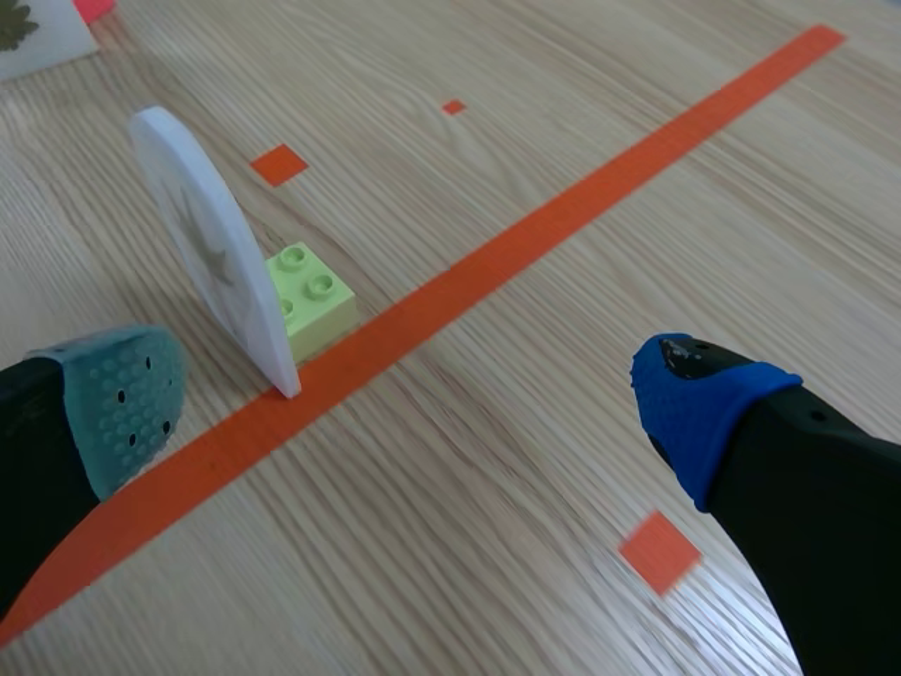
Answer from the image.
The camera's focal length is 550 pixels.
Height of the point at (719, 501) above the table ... 88 millimeters
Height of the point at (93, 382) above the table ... 96 millimeters
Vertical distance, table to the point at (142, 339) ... 92 millimeters
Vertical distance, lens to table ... 177 millimeters
